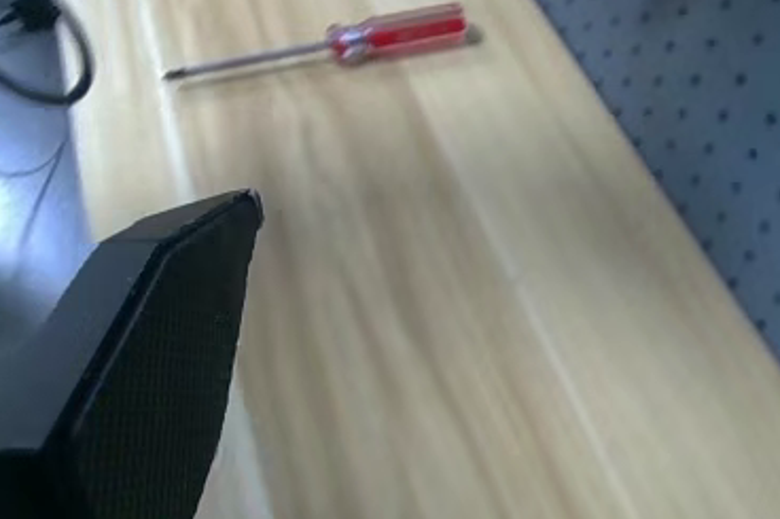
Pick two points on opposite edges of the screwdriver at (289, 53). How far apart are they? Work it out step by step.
Actual span ≈ 18.0 cm
Endpoints: (163, 76), (468, 21)
Span in pixels = √((468 - 163)² + (76 - 21)²) = 310 px
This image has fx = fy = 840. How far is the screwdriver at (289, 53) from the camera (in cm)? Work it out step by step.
Distance = focal length · actual span / span in pixels = 840 · 18.0 / 310 = 48.8 cm
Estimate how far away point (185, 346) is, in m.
0.08
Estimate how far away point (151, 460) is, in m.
0.07
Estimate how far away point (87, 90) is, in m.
0.47
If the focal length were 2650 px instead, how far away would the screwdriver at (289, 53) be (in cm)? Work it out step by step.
Distance = focal length · actual span / span in pixels = 2650 · 18.0 / 310 = 153.9 cm
